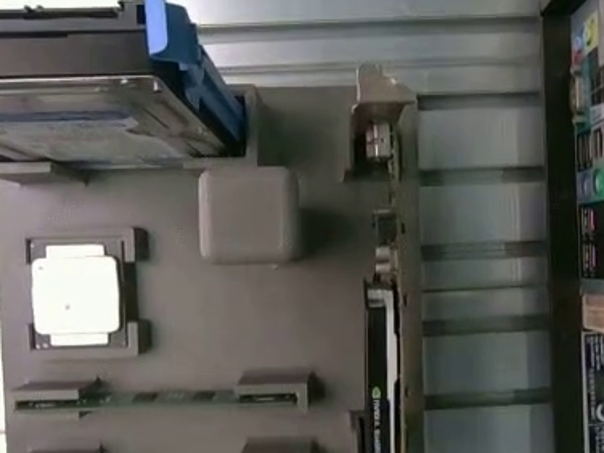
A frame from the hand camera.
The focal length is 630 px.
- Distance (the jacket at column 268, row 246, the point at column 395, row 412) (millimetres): No jacket in this image
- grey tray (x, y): column 193, row 331
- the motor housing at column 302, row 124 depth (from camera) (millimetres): No motor housing in view
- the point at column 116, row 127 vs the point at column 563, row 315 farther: point at column 563, row 315
